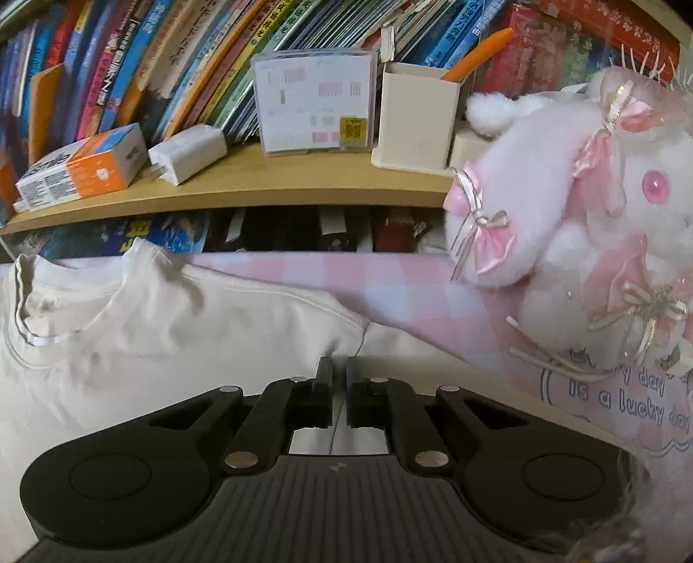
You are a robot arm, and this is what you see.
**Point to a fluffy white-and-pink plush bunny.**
(585, 225)

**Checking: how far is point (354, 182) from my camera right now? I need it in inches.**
8.1 in

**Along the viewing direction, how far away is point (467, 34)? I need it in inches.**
6.5 in

